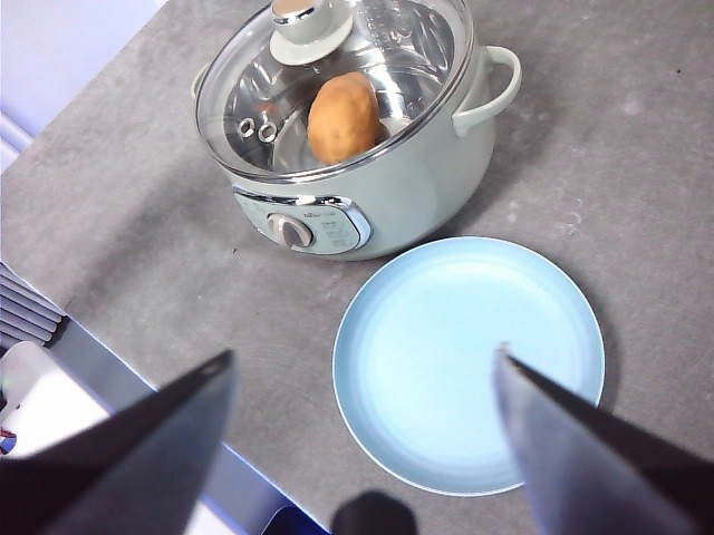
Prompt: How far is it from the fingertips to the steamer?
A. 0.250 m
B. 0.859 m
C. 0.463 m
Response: A. 0.250 m

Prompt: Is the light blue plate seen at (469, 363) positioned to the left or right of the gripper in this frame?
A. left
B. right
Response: B. right

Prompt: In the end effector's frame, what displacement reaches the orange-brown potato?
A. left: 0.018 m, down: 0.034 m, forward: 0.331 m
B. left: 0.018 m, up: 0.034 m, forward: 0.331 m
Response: B. left: 0.018 m, up: 0.034 m, forward: 0.331 m

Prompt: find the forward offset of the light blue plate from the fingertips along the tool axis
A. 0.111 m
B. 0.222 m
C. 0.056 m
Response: B. 0.222 m

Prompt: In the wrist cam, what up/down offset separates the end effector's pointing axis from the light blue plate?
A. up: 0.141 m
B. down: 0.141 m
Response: B. down: 0.141 m

